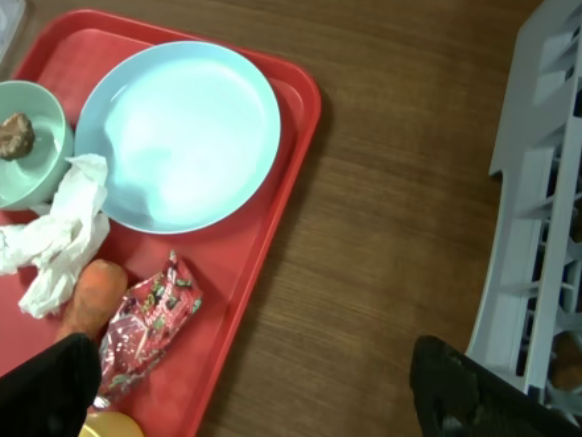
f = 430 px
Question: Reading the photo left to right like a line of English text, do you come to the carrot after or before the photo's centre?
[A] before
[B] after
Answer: A

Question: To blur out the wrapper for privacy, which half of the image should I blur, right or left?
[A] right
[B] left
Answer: B

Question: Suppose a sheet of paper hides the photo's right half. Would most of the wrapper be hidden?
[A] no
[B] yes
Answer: A

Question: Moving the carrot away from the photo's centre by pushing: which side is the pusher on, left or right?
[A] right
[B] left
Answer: A

